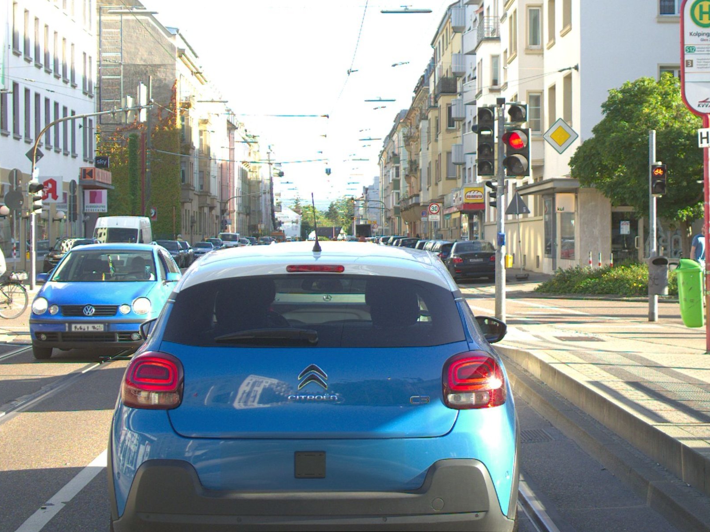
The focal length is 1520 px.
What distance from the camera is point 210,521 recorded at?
583 centimetres

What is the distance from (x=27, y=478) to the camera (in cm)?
971

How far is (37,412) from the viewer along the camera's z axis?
44.3 ft

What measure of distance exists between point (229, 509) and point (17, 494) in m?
3.58

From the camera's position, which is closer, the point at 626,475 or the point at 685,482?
the point at 685,482

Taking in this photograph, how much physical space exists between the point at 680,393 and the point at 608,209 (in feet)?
124

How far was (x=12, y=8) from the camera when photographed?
51.8m

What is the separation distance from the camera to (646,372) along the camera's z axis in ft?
44.9

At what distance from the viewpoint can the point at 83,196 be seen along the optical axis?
68719 mm

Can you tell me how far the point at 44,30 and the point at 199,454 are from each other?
56781 millimetres

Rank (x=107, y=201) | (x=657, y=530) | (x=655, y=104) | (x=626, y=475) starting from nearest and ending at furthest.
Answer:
(x=657, y=530)
(x=626, y=475)
(x=655, y=104)
(x=107, y=201)

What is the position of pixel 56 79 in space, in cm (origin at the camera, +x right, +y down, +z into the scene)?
(-1232, -764, 6270)

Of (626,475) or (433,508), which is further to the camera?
(626,475)

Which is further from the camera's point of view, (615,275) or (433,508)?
(615,275)

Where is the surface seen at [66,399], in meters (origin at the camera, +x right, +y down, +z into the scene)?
(-2.73, 1.26, 14.41)

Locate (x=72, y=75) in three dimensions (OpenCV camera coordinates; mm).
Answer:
(-12245, -8232, 65929)

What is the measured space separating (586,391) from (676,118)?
27.3m

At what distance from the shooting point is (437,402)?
5.94 m

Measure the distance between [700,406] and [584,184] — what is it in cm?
3771

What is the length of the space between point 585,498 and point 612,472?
2.93ft

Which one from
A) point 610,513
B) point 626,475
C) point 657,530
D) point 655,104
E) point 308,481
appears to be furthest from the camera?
point 655,104

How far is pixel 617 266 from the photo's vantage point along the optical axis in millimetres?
49070

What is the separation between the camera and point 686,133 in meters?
38.6
